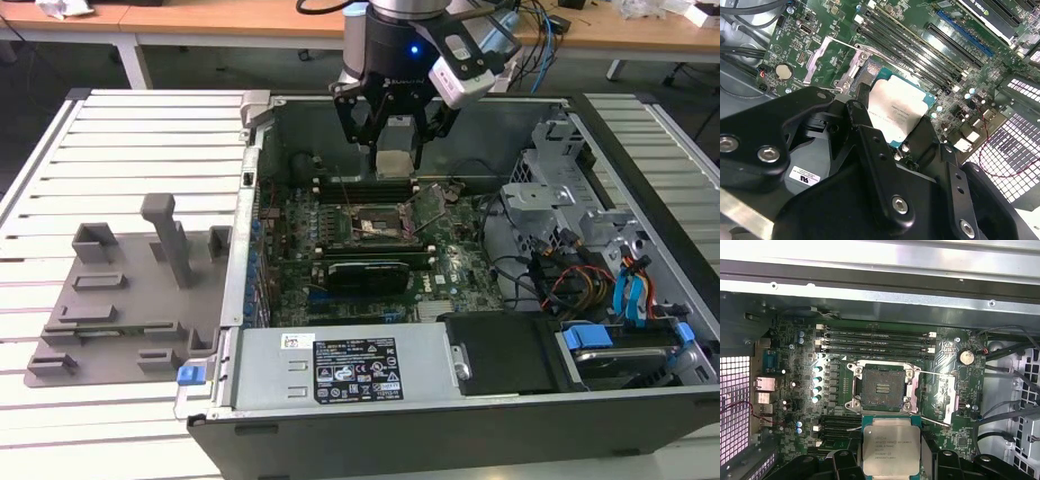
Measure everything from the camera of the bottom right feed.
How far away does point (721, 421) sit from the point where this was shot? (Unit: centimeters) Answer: 19.8
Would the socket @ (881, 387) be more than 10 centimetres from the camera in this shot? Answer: Yes
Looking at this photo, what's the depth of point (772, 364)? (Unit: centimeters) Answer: 27.0
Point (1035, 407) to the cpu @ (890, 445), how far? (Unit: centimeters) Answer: 17.8
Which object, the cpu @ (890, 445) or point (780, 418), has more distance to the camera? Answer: point (780, 418)
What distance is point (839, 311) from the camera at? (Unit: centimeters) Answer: 24.6
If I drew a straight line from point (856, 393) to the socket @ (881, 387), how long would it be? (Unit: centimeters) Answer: 3.6
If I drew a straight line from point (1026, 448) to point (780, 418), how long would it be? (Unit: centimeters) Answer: 30.5
